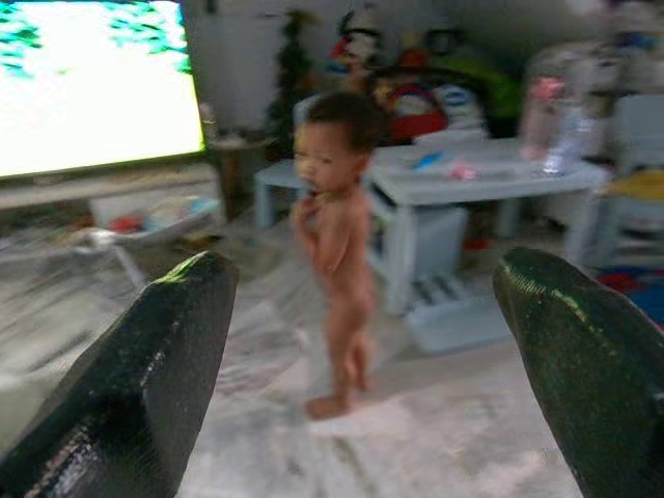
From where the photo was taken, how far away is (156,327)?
65mm

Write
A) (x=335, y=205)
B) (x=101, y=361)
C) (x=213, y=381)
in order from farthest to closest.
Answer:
1. (x=335, y=205)
2. (x=213, y=381)
3. (x=101, y=361)

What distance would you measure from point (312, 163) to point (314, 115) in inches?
3.51

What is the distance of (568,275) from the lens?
0.080m

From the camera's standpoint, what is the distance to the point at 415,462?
3.089ft

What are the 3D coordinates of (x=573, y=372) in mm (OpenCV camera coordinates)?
(41, 22, 72)

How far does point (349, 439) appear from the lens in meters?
0.995

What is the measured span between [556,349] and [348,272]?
806 mm

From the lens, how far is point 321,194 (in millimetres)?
842

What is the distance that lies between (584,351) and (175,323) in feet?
0.218

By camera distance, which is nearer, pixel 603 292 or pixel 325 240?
pixel 603 292

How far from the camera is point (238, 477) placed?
3.040 ft

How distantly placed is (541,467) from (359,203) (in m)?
0.704

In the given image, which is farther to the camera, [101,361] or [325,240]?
[325,240]

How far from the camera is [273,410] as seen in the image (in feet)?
3.533

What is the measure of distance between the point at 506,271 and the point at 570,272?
0.015 m

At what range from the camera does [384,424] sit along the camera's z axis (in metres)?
1.027

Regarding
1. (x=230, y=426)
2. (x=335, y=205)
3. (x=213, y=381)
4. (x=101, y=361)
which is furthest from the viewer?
(x=230, y=426)

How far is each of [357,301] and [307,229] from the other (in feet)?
0.647

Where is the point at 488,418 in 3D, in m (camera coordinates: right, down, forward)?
(0.386, 0.434, 1.031)

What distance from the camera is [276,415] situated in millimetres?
1064

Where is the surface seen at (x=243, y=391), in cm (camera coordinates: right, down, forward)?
(-23.8, 40.3, 113.5)
